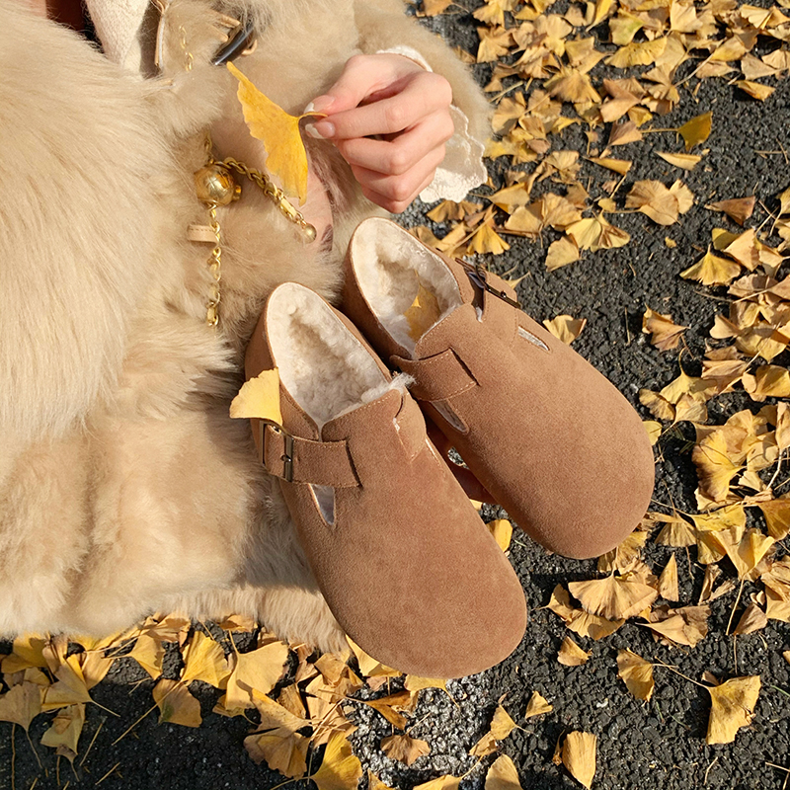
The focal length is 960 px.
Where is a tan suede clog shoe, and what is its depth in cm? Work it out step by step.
Pixel: (379, 499)
Endpoints: (270, 297), (471, 673)
Span in the image = √((471 - 270)² + (673 - 297)²) = 426 px
Actual span ≈ 23.7 cm
Depth = focal length × actual span / span in the image = 960 × 23.7 / 426 = 53.4 cm
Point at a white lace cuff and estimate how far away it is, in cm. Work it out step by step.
Pixel: (456, 155)
Endpoints: (409, 46), (466, 195)
Span in the image = √((466 - 409)² + (195 - 46)²) = 160 px
Actual span ≈ 10.6 cm
Depth = focal length × actual span / span in the image = 960 × 10.6 / 160 = 63.6 cm
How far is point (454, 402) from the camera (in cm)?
55.3
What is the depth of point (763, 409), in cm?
70.0
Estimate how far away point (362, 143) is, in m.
0.530
